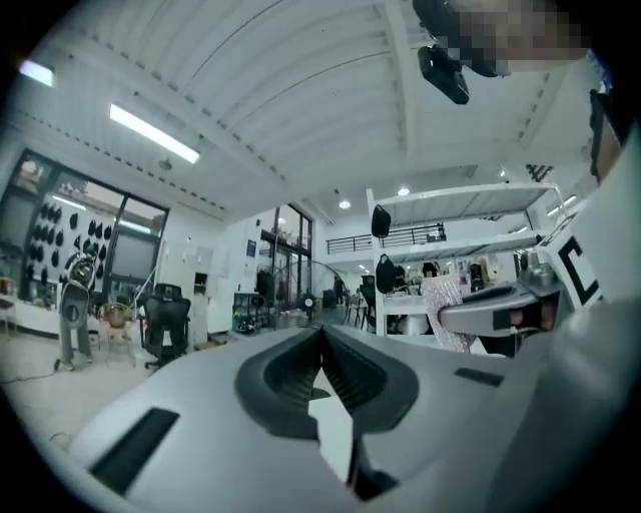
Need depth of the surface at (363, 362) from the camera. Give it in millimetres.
64 millimetres
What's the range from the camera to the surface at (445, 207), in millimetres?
1159 millimetres
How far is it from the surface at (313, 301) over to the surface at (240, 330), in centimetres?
209.3 centimetres
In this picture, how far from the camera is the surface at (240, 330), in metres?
2.493 metres
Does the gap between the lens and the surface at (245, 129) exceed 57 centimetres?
yes
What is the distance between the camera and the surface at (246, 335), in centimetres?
240.1 centimetres
